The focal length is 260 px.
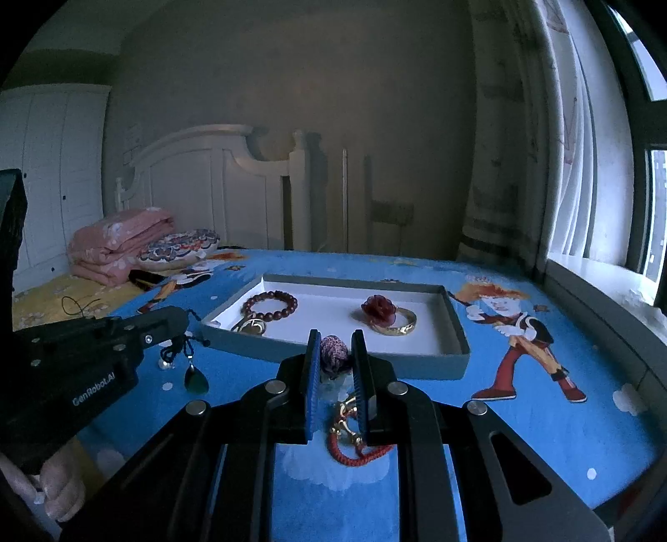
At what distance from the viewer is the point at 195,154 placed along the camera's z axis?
110.5cm

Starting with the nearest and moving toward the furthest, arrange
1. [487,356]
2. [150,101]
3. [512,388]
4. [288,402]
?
[288,402], [512,388], [487,356], [150,101]

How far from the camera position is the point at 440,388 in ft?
0.71

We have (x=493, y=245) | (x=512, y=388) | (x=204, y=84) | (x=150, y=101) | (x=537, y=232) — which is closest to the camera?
(x=512, y=388)

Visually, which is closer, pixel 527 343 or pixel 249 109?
pixel 527 343

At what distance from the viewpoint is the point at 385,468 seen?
0.473ft

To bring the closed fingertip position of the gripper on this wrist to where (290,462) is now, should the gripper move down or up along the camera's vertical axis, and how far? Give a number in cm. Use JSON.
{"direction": "down", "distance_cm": 10.0}

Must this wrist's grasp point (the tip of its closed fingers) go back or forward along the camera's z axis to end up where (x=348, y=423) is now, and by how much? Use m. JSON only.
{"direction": "forward", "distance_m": 0.052}

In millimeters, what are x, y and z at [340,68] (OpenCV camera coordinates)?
(23, -925, 872)

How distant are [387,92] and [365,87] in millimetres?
97

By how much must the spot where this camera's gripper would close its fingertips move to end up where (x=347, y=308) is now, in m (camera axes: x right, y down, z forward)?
(0.017, 0.011, 0.244)

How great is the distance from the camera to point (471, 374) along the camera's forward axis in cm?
23.2

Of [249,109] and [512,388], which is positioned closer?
[512,388]

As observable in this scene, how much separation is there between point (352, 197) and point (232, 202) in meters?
0.58

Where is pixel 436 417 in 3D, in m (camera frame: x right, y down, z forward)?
(0.029, 0.041, 0.062)

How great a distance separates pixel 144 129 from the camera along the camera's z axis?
116.3 centimetres

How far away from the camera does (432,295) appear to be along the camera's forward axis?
37.5 centimetres

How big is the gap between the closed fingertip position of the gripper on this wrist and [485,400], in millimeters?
176

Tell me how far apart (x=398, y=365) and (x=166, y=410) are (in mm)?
229

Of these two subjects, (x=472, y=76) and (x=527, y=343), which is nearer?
(x=527, y=343)

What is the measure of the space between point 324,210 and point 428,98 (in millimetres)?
685

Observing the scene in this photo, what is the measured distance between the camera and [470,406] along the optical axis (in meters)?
0.06

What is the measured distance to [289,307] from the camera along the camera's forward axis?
0.36 meters

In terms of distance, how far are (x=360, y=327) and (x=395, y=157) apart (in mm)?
871

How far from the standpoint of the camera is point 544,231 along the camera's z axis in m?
0.42

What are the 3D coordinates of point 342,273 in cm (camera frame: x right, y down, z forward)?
(1.3, -0.4, 51.7)

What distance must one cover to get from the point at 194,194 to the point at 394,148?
1030 millimetres
